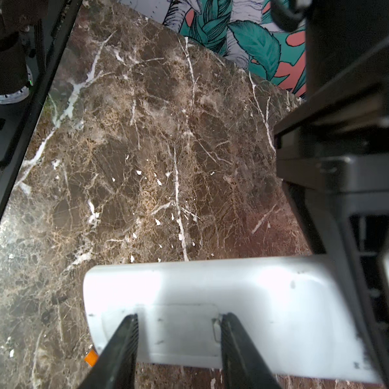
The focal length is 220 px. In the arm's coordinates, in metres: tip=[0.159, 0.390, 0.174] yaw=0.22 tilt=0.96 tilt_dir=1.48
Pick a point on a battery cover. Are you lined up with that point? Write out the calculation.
Battery cover: pixel (177, 324)
Spot straight below the gripper: (168, 324)
Offset right in the image ≈ 0.004 m
Offset up in the image ≈ 0.000 m
Image right, in the arm's axes = (cos(yaw), sin(yaw)) = (cos(0.22), sin(0.22)) = (0.976, 0.218)
Image up, in the arm's axes = (-sin(yaw), cos(yaw)) = (-0.218, 0.976)
Move = offset right * image right + offset up * image up = 0.004 * (0.976, 0.218) + 0.000 * (-0.218, 0.976) = (0.004, 0.001) m
Goal = tip + move = (0.159, 0.390) + (0.004, 0.001) = (0.163, 0.391) m
Distance to move = sqrt(0.004^2 + 0.001^2) = 0.004 m
Lined up (within 0.02 m)? 0.004 < 0.02, so yes
